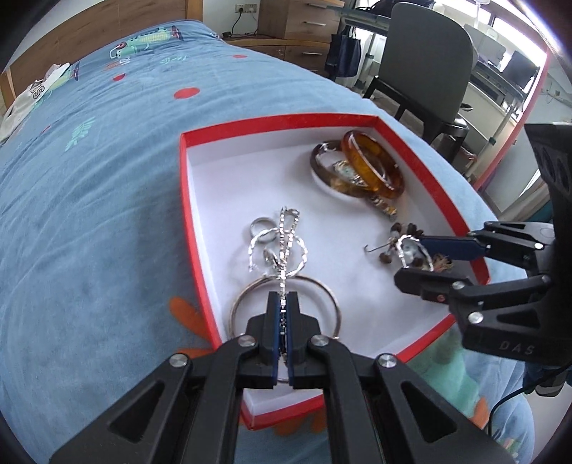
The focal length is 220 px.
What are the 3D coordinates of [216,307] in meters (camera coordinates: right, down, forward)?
(-0.041, 0.042, 0.127)

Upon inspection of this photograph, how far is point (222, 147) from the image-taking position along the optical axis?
0.18 m

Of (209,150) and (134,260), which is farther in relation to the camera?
(209,150)

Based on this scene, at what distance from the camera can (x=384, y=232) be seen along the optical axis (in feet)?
0.56

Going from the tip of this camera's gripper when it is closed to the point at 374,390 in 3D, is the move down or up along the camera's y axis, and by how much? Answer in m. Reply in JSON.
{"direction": "down", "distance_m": 0.019}

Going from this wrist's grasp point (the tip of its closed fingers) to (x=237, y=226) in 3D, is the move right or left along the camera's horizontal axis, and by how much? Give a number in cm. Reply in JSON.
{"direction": "left", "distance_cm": 3.3}

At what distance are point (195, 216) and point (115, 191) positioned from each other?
10.0cm

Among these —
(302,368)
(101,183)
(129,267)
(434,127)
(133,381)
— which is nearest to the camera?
(302,368)

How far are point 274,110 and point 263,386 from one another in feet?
0.91

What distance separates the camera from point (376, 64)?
3.729ft

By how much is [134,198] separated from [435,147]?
1.48 m

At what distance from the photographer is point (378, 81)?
0.72 meters

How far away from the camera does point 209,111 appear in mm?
231

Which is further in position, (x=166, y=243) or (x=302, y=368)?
(x=166, y=243)

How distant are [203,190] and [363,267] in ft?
0.46

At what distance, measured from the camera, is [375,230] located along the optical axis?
0.17 meters

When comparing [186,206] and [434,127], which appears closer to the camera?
[186,206]

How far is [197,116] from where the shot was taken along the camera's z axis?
0.739 ft

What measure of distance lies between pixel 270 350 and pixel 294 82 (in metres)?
0.39

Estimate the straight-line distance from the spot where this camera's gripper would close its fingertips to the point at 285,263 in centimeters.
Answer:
2.2

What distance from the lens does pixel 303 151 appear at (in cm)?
20.4

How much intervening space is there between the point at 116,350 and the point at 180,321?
5.4cm

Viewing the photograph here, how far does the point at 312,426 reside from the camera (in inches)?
3.77

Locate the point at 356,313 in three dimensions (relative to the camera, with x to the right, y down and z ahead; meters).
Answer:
(0.049, 0.049, 0.137)

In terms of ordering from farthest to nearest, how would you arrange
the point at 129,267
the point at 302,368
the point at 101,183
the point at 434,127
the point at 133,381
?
the point at 434,127, the point at 101,183, the point at 129,267, the point at 133,381, the point at 302,368

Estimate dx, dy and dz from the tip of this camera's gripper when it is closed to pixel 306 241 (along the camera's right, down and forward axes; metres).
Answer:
(0.017, -0.034, 0.028)

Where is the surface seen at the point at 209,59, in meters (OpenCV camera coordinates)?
(-0.194, -0.478, 0.407)
